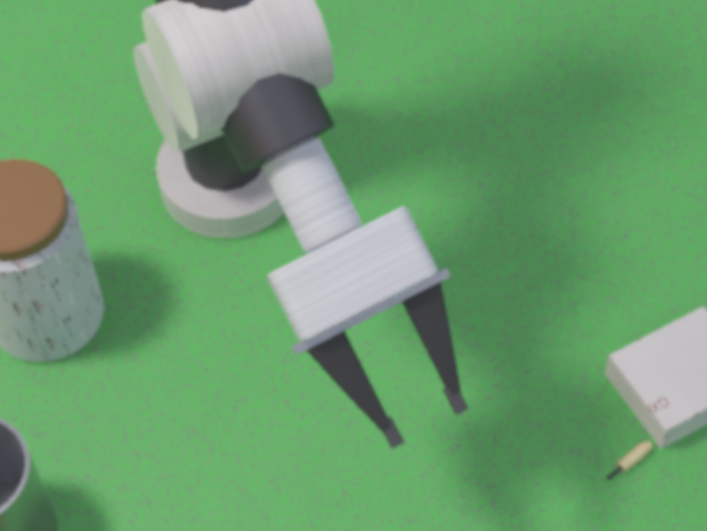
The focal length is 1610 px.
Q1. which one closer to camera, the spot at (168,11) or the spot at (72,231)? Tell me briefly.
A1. The spot at (168,11) is closest.

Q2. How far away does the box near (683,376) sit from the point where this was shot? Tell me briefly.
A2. The depth is 118.6 centimeters.

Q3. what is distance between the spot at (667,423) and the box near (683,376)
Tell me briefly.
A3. My estimate is 4.2 centimeters.

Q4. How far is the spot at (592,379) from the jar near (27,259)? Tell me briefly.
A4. Estimated: 43.1 centimeters.

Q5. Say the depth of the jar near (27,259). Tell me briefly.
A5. It's roughly 113.4 centimeters from the lens.

